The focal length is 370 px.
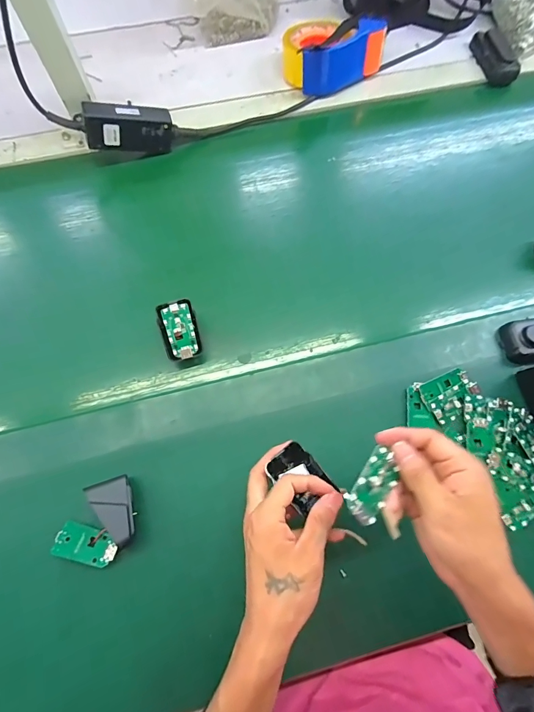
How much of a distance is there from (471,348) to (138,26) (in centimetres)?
79.7

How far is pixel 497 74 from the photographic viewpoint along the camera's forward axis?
0.60 metres

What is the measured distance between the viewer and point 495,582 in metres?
0.26

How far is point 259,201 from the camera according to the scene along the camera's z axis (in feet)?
2.23

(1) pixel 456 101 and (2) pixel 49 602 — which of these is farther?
(1) pixel 456 101

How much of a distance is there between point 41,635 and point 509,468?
20.83 inches

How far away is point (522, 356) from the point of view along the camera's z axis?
17.13 inches

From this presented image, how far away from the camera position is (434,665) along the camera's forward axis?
15.93 inches

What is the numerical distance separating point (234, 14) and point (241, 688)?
2.862 ft

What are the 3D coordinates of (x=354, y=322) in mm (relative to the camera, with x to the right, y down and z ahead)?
(173, -67, 724)

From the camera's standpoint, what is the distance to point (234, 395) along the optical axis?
1.372 feet

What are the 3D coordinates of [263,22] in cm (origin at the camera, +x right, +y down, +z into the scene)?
(-0.7, -57.4, 63.1)

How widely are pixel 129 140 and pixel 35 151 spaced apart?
157 millimetres

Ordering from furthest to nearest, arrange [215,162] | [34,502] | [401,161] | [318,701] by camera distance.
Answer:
[215,162]
[401,161]
[34,502]
[318,701]

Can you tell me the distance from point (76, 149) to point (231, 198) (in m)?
0.26

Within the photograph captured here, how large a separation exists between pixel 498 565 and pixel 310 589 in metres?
0.14

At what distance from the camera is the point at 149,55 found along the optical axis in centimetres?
63.6

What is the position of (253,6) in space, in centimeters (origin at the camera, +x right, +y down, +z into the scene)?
(-2.2, -57.5, 60.2)

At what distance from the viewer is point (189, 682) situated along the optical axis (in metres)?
0.40

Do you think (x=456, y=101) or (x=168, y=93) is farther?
(x=456, y=101)

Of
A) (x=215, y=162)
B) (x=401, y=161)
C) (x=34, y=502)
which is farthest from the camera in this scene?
(x=215, y=162)

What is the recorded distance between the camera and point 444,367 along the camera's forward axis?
44.0 centimetres

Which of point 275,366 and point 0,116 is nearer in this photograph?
point 275,366
